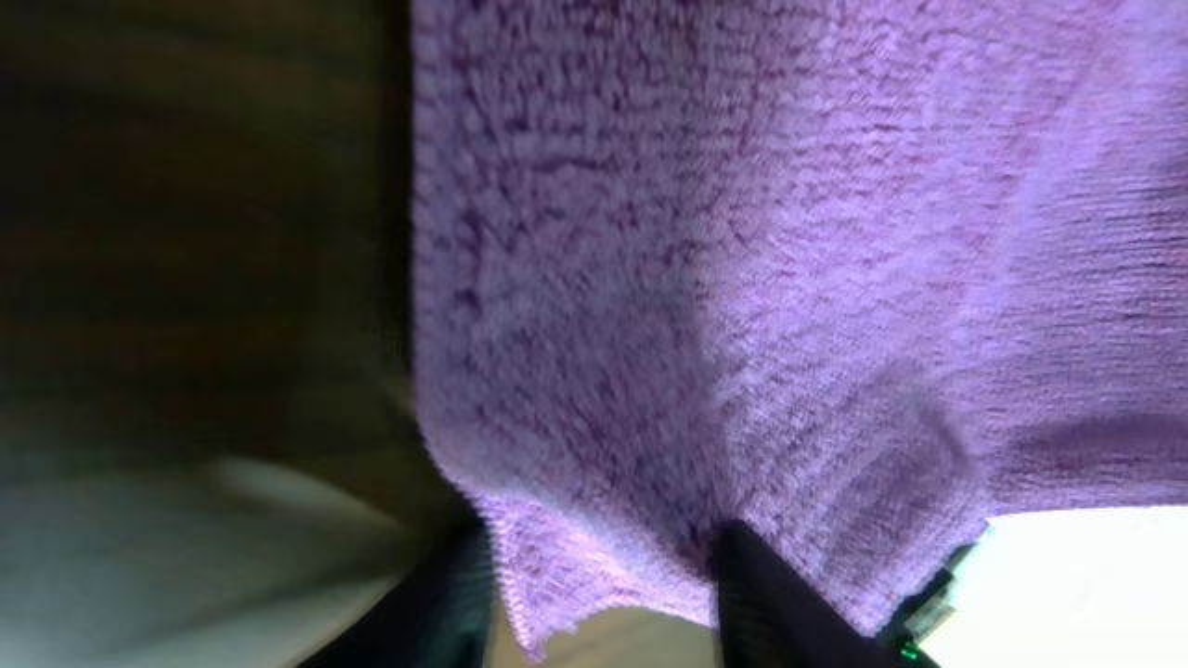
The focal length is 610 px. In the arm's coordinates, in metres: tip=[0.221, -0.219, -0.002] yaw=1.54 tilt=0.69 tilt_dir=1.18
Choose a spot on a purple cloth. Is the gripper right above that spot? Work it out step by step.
Purple cloth: pixel (802, 219)
Going straight down, the gripper lands at: (592, 548)
Error right in the image ≈ 0.047 m
Error up in the image ≈ 0.040 m
Image right, in the arm's axes = (cos(yaw), sin(yaw)) = (cos(1.54), sin(1.54)) = (0.031, 1.000)
Image up, in the arm's axes = (-sin(yaw), cos(yaw)) = (-1.000, 0.031)
Move = error right · image right + error up · image up = 0.047 · (0.031, 1.000) + 0.040 · (-1.000, 0.031) = (-0.039, 0.048) m
Target = tip + move = (0.221, -0.219) + (-0.039, 0.048) = (0.182, -0.171) m
Distance to move = √((-0.039)² + 0.048²) = 0.062 m
Lined up (within 0.02 m)? 0.062 ≥ 0.02, so no
